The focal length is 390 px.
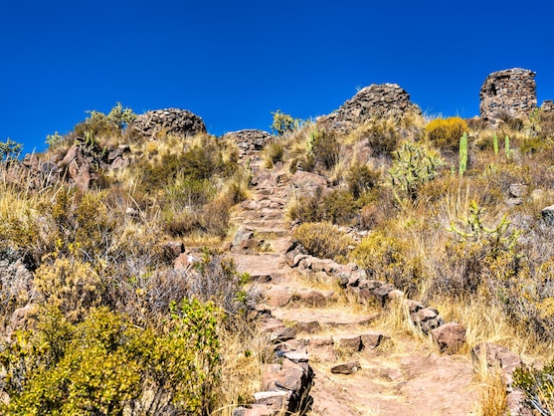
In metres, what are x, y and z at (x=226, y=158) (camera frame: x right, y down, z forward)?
(-1.99, -1.94, 15.39)

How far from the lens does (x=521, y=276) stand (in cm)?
404

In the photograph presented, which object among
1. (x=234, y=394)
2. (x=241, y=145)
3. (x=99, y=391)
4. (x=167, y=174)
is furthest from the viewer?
(x=241, y=145)

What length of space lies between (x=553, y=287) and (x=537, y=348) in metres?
0.70

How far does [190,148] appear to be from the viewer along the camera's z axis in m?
16.2

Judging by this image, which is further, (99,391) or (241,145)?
(241,145)

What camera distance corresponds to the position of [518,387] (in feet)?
8.08

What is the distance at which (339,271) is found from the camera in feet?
18.6

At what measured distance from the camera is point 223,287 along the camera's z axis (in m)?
4.14

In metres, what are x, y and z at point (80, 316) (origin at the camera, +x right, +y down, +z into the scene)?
(-1.70, 0.94, 3.38)

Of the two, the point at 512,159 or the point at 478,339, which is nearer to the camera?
the point at 478,339

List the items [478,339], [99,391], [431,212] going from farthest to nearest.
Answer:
[431,212] > [478,339] > [99,391]

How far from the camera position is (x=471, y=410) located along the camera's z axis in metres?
2.67

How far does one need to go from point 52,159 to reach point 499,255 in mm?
13086

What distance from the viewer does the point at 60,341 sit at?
2275mm

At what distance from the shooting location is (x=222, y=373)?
269 centimetres

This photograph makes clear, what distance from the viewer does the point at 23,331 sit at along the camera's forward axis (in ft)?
6.82

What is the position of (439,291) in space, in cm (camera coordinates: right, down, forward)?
(195, 100, 471)

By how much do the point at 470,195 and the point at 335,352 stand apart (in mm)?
5388

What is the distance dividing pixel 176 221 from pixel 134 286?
524 cm

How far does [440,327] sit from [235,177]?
32.1 feet

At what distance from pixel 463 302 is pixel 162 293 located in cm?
327

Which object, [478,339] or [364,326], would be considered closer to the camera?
[478,339]
